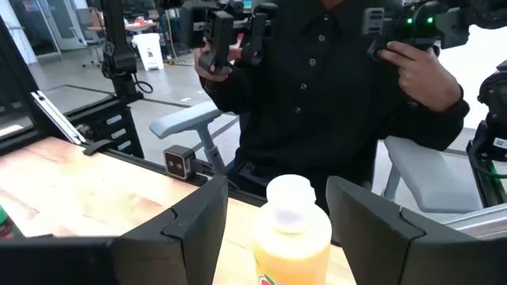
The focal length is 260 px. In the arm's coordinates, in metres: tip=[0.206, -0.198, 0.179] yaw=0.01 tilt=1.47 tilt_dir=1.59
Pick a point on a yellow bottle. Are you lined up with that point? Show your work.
Yellow bottle: at (293, 224)
Where the gripper would land, going straight down: below the image
Offset right in the image ≈ 0.007 m
Offset up in the image ≈ 0.022 m
Image right, in the arm's axes = (cos(yaw), sin(yaw)) = (cos(0.01), sin(0.01)) = (1.000, 0.010)
Image up, in the arm's axes = (-sin(yaw), cos(yaw)) = (-0.010, 1.000)
Move = offset right * image right + offset up * image up = 0.007 * (1.000, 0.010) + 0.022 * (-0.010, 1.000) = (0.007, 0.022) m
Target = tip + move = (0.206, -0.198) + (0.007, 0.022) = (0.213, -0.176) m
Length of the move = sqrt(0.007^2 + 0.022^2) = 0.023 m
Lined up (within 0.02 m)? 0.023 >= 0.02, so no
